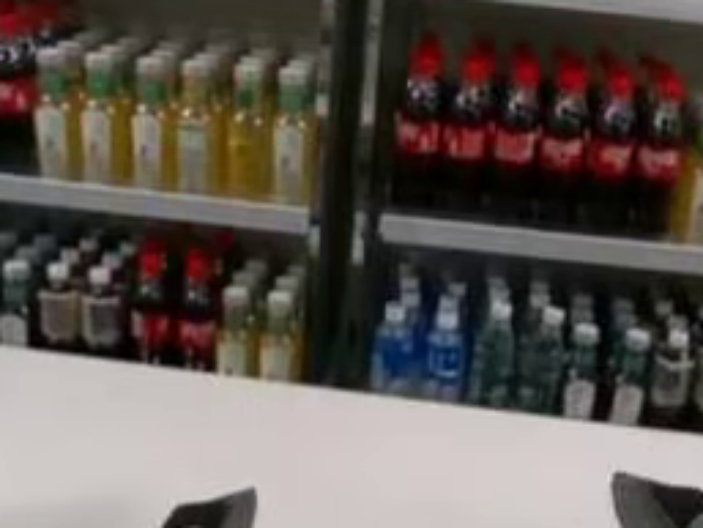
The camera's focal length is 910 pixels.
Measured from the camera, point (77, 179) is 5ft away.
The range from the camera to point (351, 411) is 2ft.
Point (370, 272) lies at roughly 5ft from the camera.
Measured point to point, point (351, 411) and point (34, 326) are 3ft apart.
The distance between the lens and point (430, 99) is 4ft.
